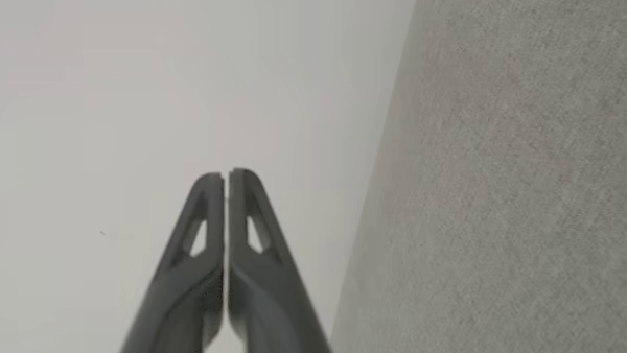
depth at the point at (410, 171):
39.5 cm
larger camera distance the point at (412, 346) or the point at (581, 342):
The point at (412, 346)
extra camera distance the point at (518, 322) compared to the point at (596, 143):
5.4 cm
range the point at (412, 346) to the point at (518, 322):
14.0 cm
point-to-point distance the point at (581, 342)–the point at (596, 143):
7.5 cm
the point at (410, 171) to the point at (547, 328) dist:
16.9 cm
the point at (547, 328) camera range:
24.2 cm
